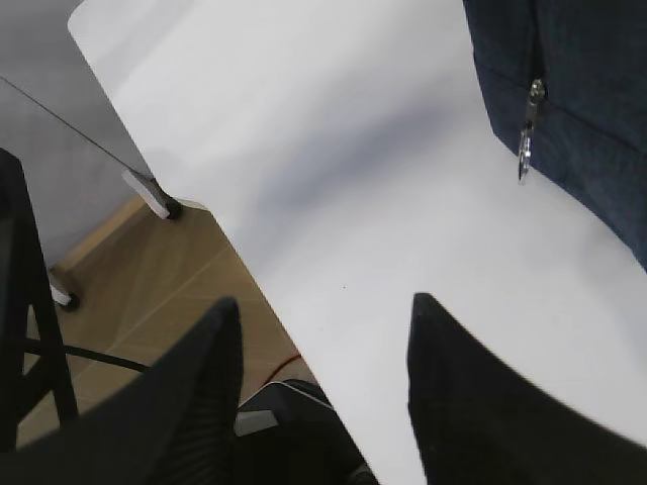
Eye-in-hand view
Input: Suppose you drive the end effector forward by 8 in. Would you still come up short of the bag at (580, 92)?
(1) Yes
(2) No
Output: 2
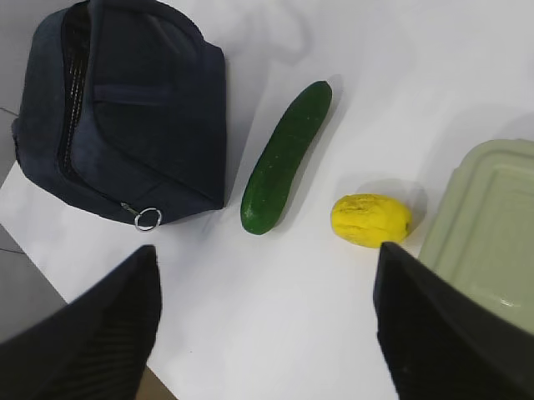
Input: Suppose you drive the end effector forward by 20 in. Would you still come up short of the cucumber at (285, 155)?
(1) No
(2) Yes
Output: 1
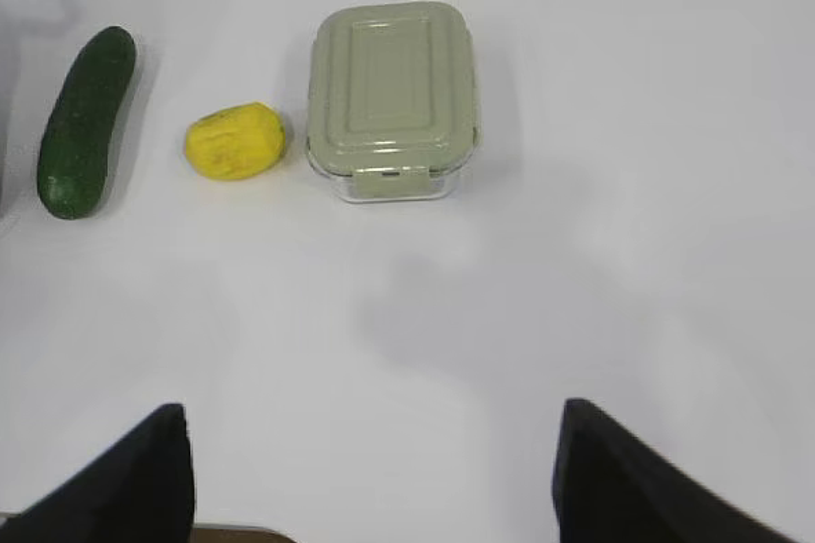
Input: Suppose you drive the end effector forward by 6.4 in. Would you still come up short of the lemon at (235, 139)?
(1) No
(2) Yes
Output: 2
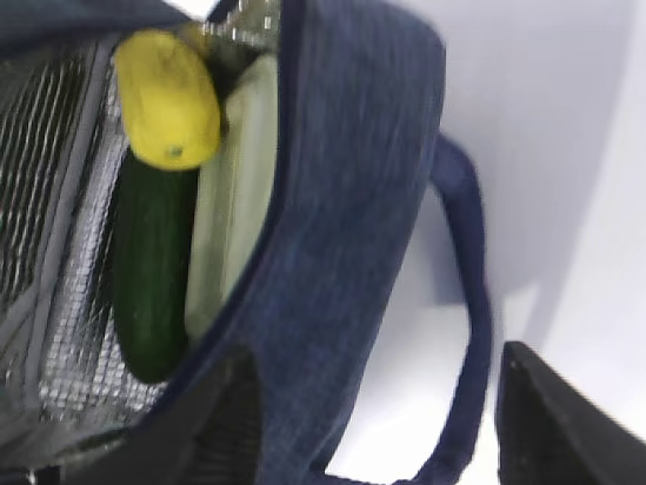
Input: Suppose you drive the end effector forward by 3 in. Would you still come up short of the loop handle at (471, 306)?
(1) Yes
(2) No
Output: 1
